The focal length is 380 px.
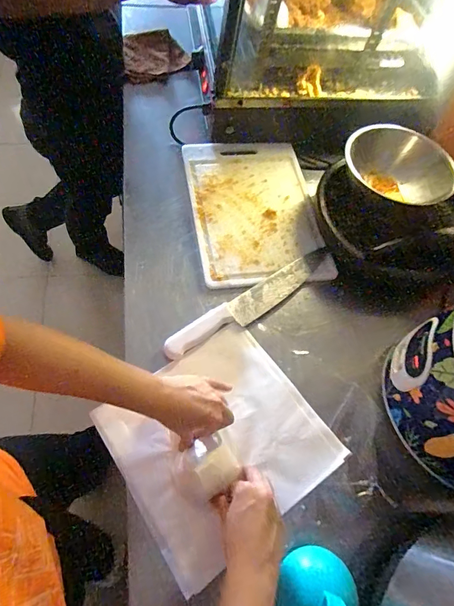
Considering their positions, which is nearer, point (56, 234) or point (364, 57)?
point (364, 57)

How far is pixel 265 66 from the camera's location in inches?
27.55

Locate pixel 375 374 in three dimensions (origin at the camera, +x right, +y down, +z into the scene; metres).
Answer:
(0.229, 0.108, 0.654)

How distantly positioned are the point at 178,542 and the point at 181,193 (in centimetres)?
57.6

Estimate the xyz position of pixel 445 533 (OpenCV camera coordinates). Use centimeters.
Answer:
(26.1, 27.7, 53.3)

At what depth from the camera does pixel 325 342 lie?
2.215ft

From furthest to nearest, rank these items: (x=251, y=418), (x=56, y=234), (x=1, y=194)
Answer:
(x=1, y=194), (x=56, y=234), (x=251, y=418)

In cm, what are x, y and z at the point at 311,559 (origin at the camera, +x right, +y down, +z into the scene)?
(9.8, 31.1, 51.3)

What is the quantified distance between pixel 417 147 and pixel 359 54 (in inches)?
8.01

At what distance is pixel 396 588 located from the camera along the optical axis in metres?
0.503

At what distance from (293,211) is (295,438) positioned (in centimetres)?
41.9

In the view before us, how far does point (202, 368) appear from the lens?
0.606 meters

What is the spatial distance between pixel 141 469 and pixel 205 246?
380 mm

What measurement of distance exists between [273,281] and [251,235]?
0.331ft

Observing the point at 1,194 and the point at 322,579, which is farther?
the point at 1,194

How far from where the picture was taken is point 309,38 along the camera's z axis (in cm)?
67.4

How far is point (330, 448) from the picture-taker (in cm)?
57.9

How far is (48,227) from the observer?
4.568ft

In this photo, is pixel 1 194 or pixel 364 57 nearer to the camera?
pixel 364 57

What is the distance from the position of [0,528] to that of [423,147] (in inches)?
31.71

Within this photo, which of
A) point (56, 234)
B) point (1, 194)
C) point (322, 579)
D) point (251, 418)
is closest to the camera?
point (322, 579)

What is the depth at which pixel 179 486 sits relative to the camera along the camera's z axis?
0.526 meters

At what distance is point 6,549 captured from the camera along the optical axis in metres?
0.278
